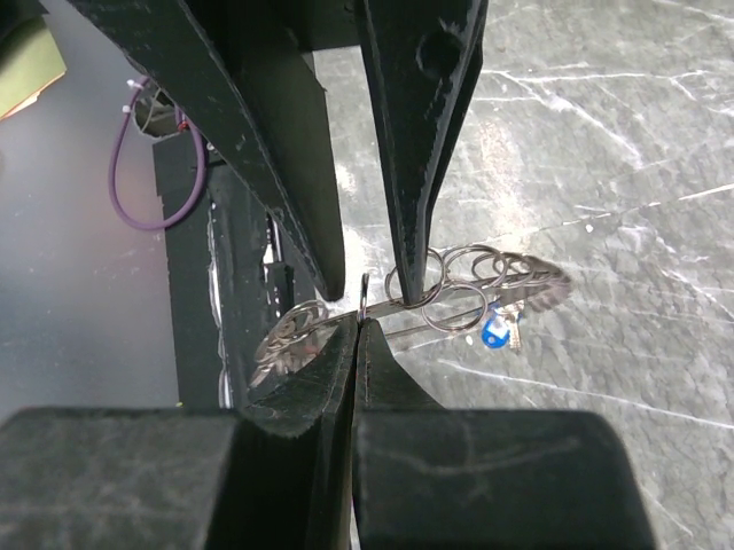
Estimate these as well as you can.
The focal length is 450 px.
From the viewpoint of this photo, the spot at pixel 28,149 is 0.554 m away.
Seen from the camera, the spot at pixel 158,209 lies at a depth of 0.492 m.
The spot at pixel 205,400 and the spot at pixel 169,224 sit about 0.189 m from each other.
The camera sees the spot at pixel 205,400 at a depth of 0.436 m.
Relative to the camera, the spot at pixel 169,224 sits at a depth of 0.478 m.
